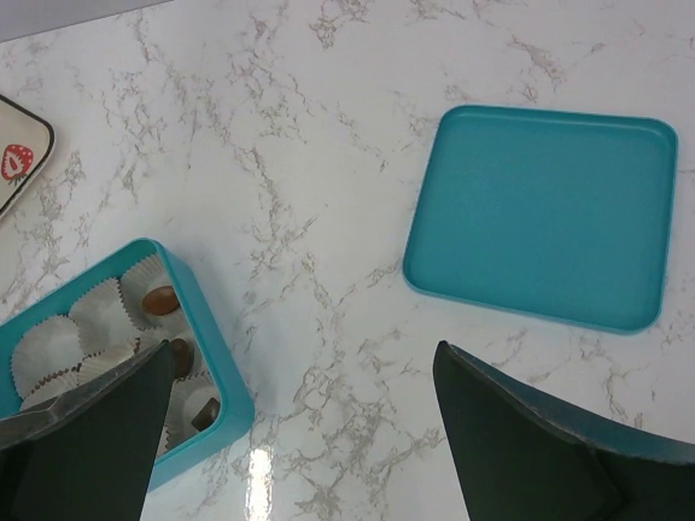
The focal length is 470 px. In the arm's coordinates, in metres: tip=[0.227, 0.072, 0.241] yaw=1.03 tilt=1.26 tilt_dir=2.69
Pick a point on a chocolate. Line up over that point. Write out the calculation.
Chocolate: pixel (159, 302)
Going straight down, the gripper lands at: (384, 429)
Offset right in the picture ≈ -0.192 m
Offset up in the picture ≈ 0.114 m
Picture right, in the arm's axes = (cos(yaw), sin(yaw)) = (cos(1.03), sin(1.03)) = (0.515, 0.857)
Picture up, in the arm's axes = (-sin(yaw), cos(yaw)) = (-0.857, 0.515)
Move = offset right * picture right + offset up * picture up = -0.192 * (0.515, 0.857) + 0.114 * (-0.857, 0.515) = (-0.197, -0.106) m
Goal = tip + move = (0.227, 0.072) + (-0.197, -0.106) = (0.030, -0.034) m
Length of the move = sqrt((-0.197)^2 + (-0.106)^2) = 0.224 m
Lined up before moving (within 0.02 m)? 0.224 >= 0.02, so no
